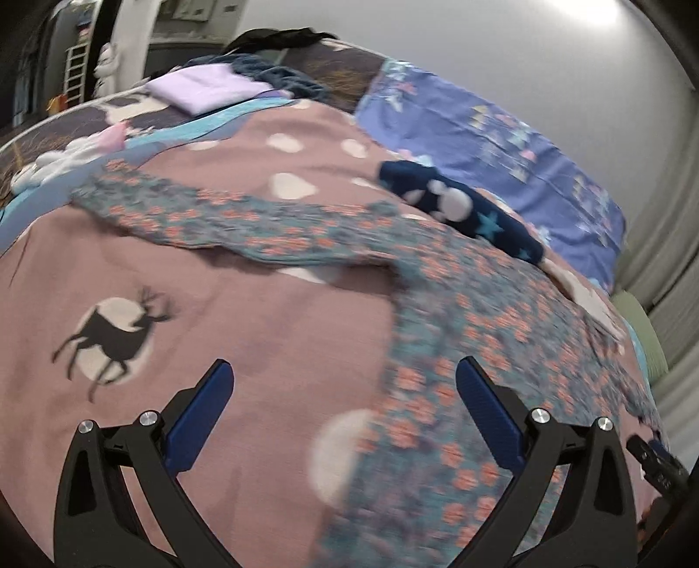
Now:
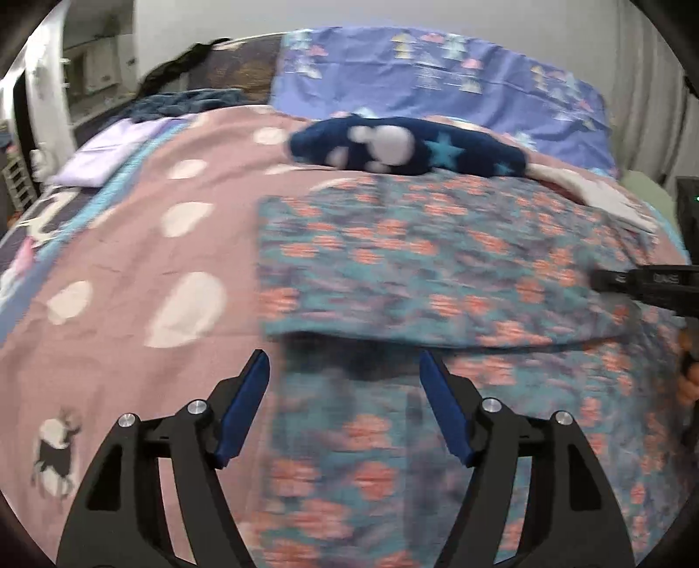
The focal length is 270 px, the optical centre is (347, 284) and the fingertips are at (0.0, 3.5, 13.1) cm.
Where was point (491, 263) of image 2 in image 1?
[504, 312]
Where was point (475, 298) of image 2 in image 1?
[489, 337]
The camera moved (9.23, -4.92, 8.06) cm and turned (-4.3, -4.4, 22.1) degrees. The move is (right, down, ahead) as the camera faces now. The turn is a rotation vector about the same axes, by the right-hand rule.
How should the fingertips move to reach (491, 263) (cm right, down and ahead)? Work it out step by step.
Match in image 1: (504, 312)
Lens distortion: too large to triangulate
Depth ≈ 18.7 cm
Right of the camera ≈ 11.1 cm
Down from the camera ≈ -1.6 cm
Offset = (right, down, depth) - fingertips = (11.1, -1.6, 18.7) - (0.0, 3.5, 13.1) = (11.1, -5.1, 5.6) cm
Between the fingers? no
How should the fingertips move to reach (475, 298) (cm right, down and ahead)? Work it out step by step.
Match in image 1: (489, 337)
Lens distortion: too large to triangulate
Depth ≈ 16.3 cm
Right of the camera ≈ 8.4 cm
Down from the camera ≈ 0.9 cm
Offset = (right, down, depth) - fingertips = (8.4, 0.9, 16.3) - (0.0, 3.5, 13.1) = (8.4, -2.6, 3.2) cm
Between the fingers? no
